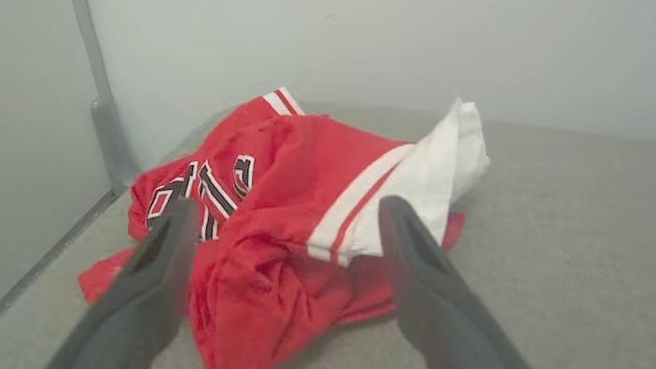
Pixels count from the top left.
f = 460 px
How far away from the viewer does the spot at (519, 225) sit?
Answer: roughly 292 millimetres
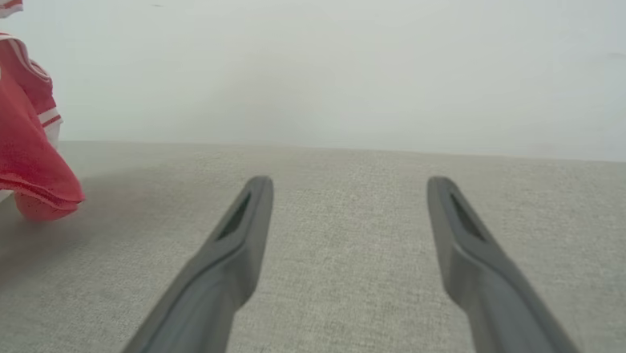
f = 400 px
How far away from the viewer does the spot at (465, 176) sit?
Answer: roughly 364 millimetres
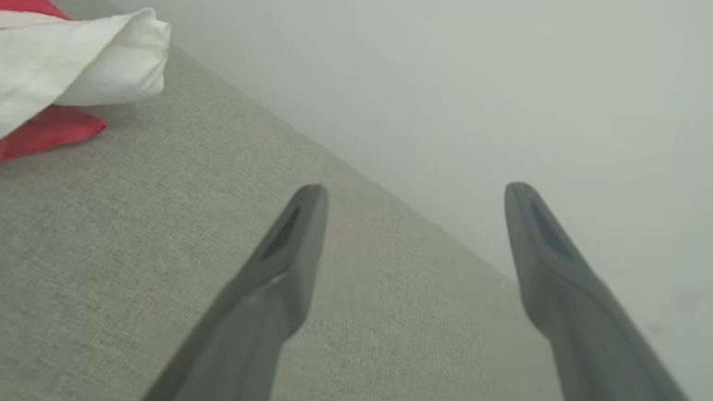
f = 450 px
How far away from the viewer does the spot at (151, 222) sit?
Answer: roughly 271 millimetres
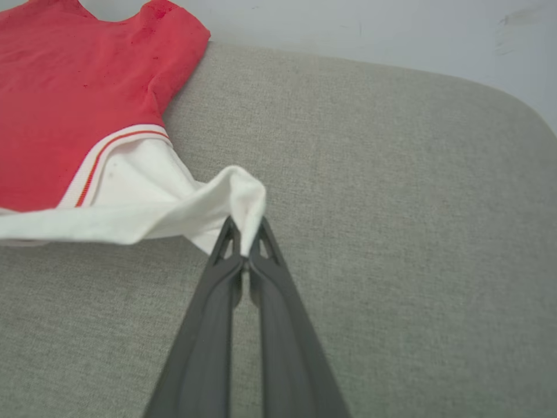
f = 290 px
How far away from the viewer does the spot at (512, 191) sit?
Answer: roughly 240 millimetres
